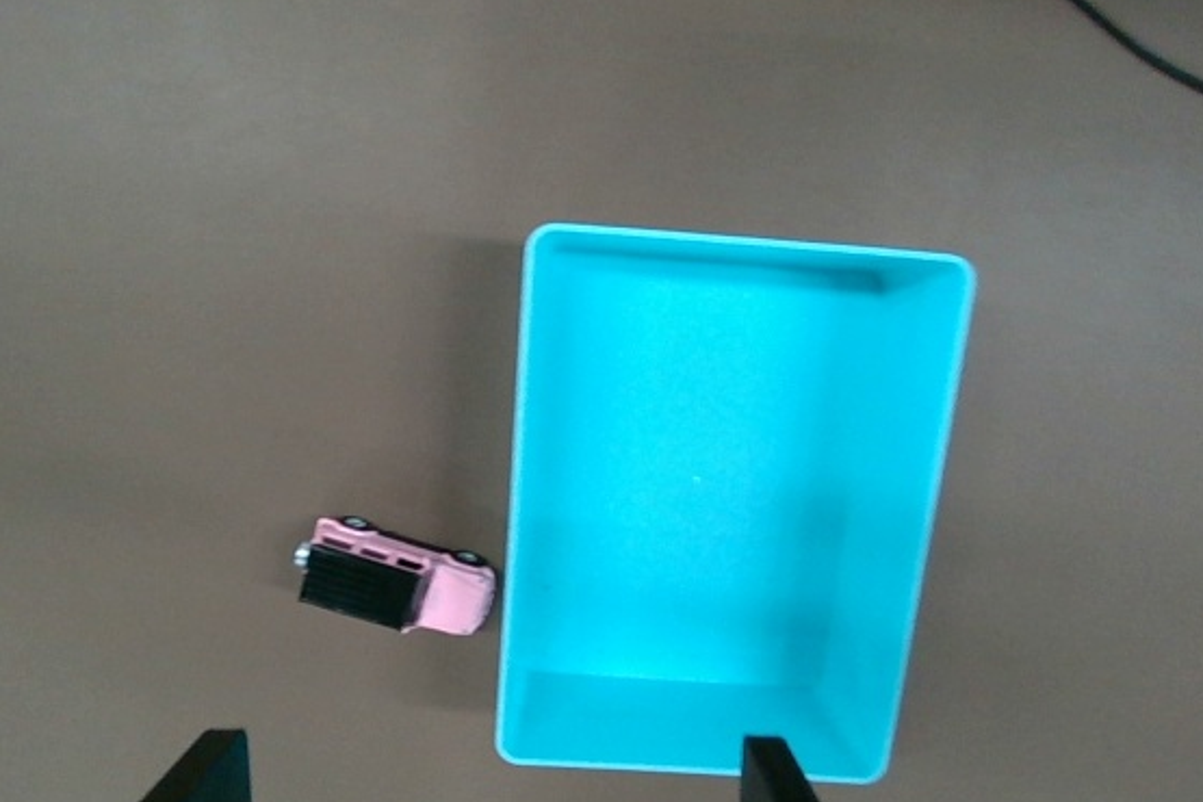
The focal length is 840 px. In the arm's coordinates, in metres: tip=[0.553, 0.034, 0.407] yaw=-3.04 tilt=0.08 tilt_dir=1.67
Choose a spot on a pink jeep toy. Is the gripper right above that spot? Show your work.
Pink jeep toy: pixel (376, 575)
Where the gripper would land: (535, 421)
Gap right in the image ≈ -0.103 m
Gap up in the image ≈ -0.094 m
Image right, in the arm's axes = (cos(yaw), sin(yaw)) = (cos(-3.04), sin(-3.04)) = (-0.995, -0.101)
Image up, in the arm's axes = (-sin(yaw), cos(yaw)) = (0.101, -0.995)
Move = gap right · image right + gap up · image up = -0.103 · (-0.995, -0.101) + (-0.094) · (0.101, -0.995) = (0.093, 0.104) m
Target = tip + move = (0.553, 0.034) + (0.093, 0.104) = (0.646, 0.138) m
Distance to move = √(0.093² + 0.104²) = 0.140 m
Lined up (within 0.02 m)? 0.140 ≥ 0.02, so no
